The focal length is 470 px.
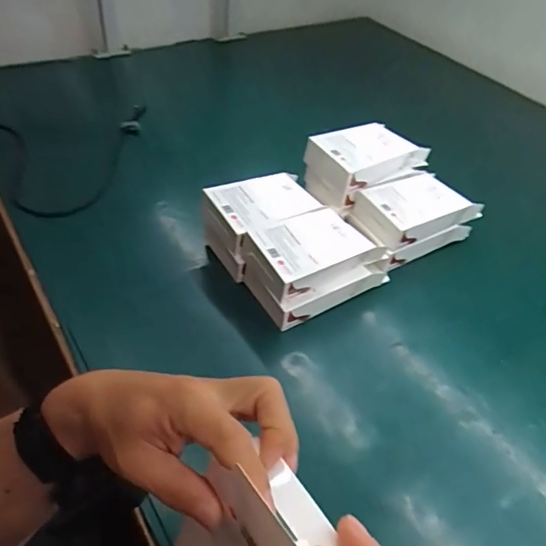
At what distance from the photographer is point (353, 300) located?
63.3cm

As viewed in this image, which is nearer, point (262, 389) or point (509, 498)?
point (262, 389)

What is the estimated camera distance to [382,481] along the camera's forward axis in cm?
45.3

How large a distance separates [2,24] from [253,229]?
2.131ft

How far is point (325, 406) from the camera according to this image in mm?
504

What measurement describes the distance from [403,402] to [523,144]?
0.569m

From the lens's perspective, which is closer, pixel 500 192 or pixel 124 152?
pixel 500 192

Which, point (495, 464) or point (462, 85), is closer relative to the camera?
point (495, 464)

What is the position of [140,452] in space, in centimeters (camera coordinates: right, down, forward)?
(-7.9, 10.7, 27.9)

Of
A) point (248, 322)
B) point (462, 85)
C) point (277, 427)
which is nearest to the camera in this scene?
point (277, 427)

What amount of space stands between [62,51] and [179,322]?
1.987 feet

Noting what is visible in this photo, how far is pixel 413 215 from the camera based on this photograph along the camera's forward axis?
64.2 cm

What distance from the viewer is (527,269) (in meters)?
0.983

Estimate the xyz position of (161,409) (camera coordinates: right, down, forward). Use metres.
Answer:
(-0.066, 0.081, 0.277)

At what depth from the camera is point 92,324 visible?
72.2 centimetres

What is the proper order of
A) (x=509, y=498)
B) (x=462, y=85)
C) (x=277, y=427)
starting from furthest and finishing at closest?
(x=462, y=85), (x=509, y=498), (x=277, y=427)

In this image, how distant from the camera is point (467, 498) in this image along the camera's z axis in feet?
1.484

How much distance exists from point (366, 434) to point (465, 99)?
0.523m

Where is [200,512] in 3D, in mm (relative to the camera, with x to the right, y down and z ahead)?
(-43, 140, 274)

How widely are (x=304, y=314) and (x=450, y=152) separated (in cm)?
42.2

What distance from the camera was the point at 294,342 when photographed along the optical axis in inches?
22.54

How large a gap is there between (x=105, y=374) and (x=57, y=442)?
0.059 meters

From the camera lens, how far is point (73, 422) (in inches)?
12.20
